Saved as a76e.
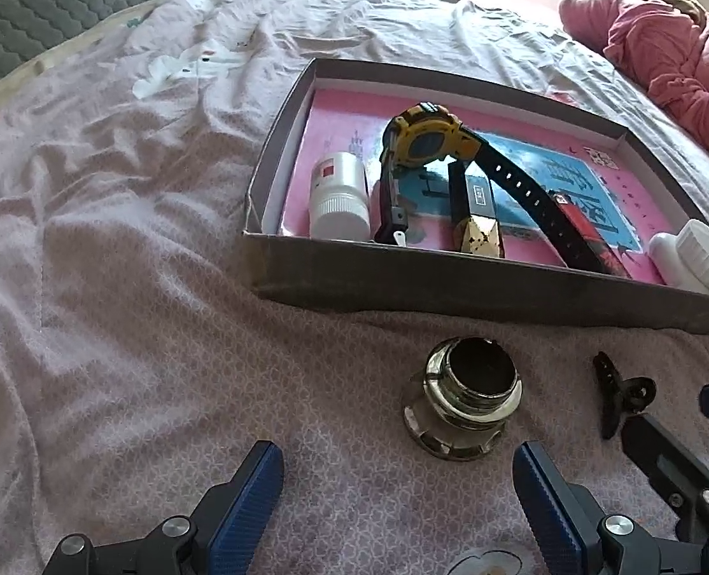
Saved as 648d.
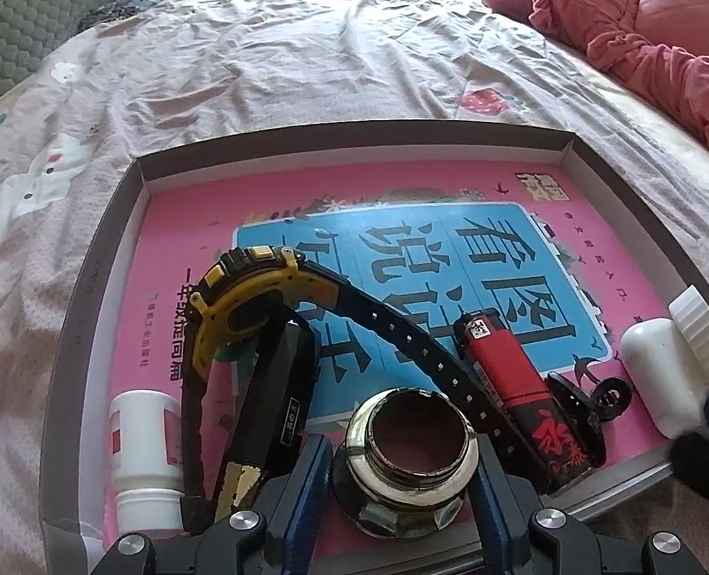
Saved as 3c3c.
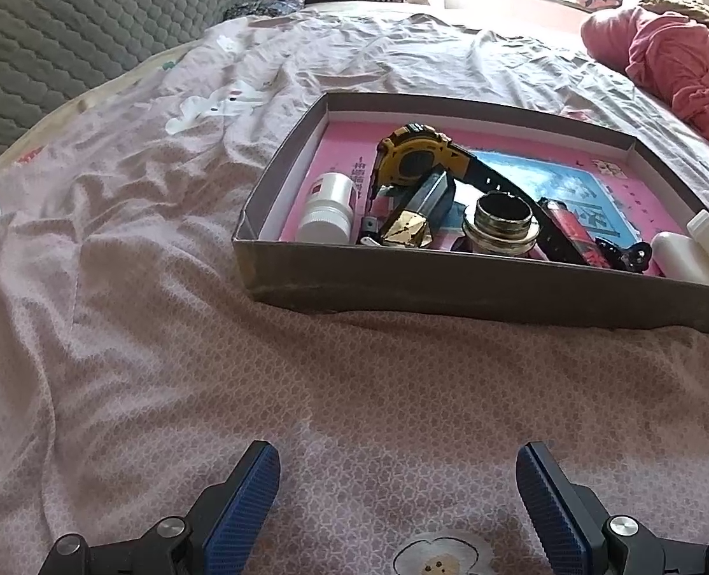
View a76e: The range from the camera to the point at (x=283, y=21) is 44.7 cm.
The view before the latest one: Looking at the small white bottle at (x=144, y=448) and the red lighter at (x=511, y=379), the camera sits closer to the small white bottle.
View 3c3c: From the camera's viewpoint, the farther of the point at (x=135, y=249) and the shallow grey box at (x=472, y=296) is the point at (x=135, y=249).
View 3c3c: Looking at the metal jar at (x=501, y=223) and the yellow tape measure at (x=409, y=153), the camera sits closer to the metal jar.
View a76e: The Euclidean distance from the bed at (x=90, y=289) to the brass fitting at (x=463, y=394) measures 16.6 cm.
